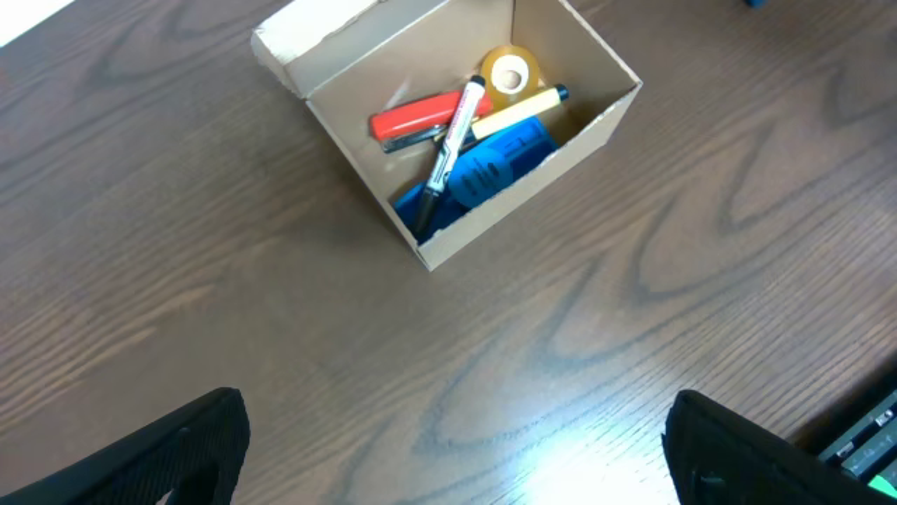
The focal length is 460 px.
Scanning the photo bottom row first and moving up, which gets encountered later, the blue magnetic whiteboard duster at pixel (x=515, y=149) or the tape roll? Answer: The tape roll.
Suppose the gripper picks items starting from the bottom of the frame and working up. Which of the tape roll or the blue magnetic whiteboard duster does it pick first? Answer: The blue magnetic whiteboard duster.
